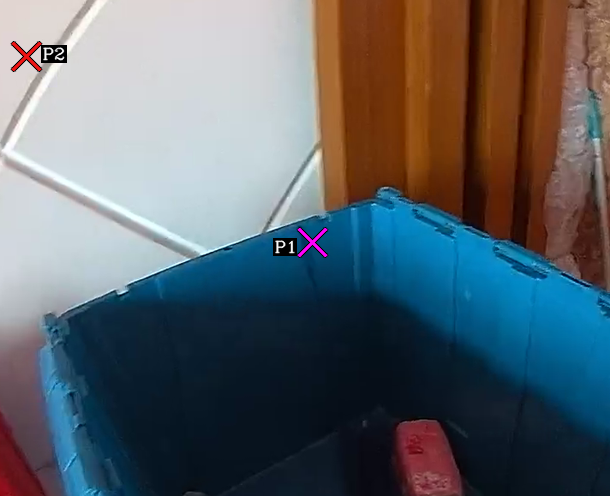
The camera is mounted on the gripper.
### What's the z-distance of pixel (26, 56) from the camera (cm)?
55.0

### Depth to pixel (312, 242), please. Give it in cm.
59.0

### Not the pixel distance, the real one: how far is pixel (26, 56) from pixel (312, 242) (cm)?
43.0

